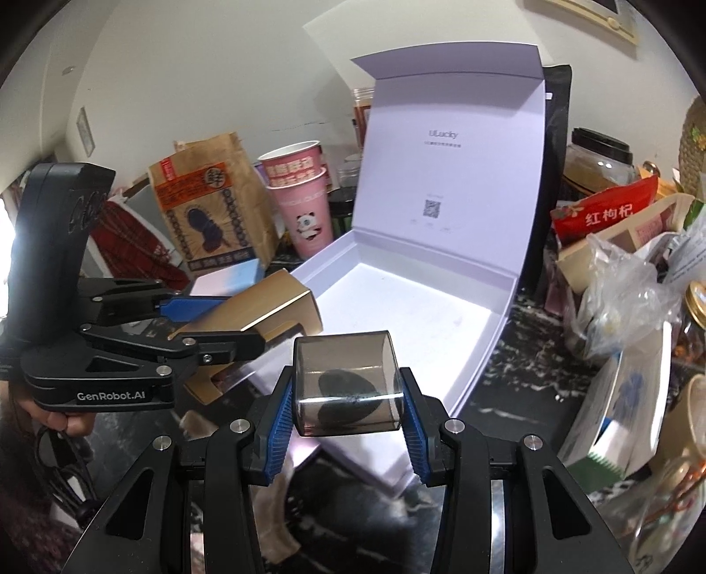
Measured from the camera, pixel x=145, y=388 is 84 millimetres away.
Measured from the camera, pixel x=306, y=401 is 96 millimetres away.
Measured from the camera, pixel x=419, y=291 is 327 millimetres away.
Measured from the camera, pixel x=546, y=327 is 250 millimetres away.
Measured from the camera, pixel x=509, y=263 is 237 millimetres away.
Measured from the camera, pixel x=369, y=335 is 117 millimetres away.
